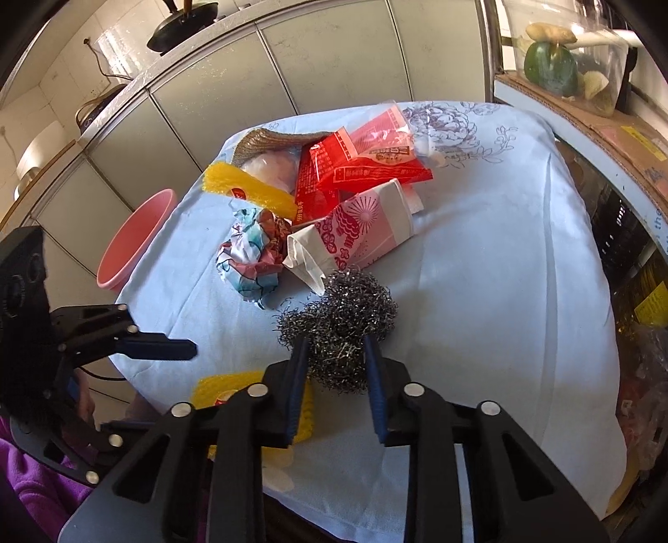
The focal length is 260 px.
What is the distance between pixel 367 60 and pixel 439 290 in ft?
2.639

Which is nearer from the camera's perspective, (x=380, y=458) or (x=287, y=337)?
(x=380, y=458)

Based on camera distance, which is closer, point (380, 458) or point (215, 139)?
point (380, 458)

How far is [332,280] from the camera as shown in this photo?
0.147 m

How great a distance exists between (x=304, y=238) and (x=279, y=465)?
0.438 ft

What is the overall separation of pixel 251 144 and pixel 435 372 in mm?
230

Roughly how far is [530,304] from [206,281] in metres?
0.269

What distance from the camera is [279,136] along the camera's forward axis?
0.210 metres

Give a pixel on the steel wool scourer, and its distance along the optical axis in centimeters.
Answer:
(342,322), 13.6 centimeters

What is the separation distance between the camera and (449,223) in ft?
0.599

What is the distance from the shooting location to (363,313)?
13.9 centimetres

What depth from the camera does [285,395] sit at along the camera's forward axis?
0.079m

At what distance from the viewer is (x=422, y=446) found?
0.053 m

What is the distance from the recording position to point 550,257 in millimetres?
136

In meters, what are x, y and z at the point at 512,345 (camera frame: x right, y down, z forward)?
(0.104, 0.041, 0.120)

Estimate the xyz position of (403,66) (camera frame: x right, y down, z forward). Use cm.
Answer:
(22.4, -68.1, 60.9)

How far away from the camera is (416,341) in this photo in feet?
0.468

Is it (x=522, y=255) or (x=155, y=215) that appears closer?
(x=522, y=255)

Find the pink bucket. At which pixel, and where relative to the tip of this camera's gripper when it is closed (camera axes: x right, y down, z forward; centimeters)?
(136, 238), offset (-43.3, -11.6, 30.4)
